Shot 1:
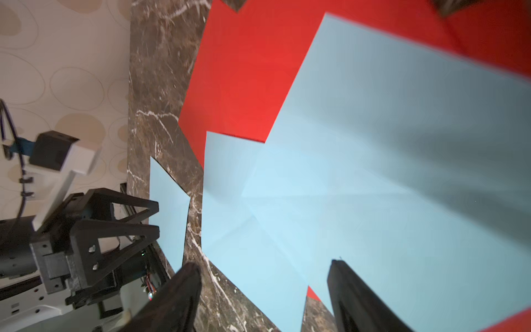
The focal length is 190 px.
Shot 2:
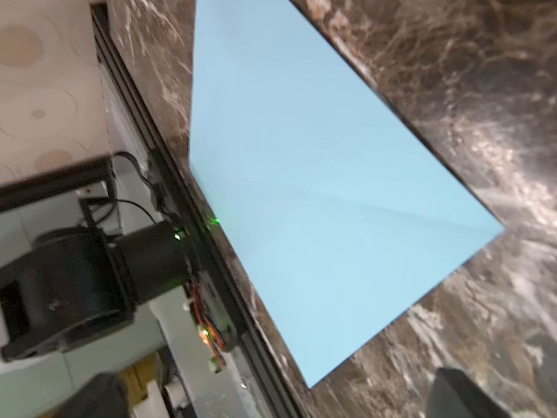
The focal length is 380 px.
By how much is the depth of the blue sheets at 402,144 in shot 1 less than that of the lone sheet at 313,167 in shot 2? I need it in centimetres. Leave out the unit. 4.7
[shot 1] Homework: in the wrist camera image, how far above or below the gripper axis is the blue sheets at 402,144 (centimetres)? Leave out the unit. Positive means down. -4.4
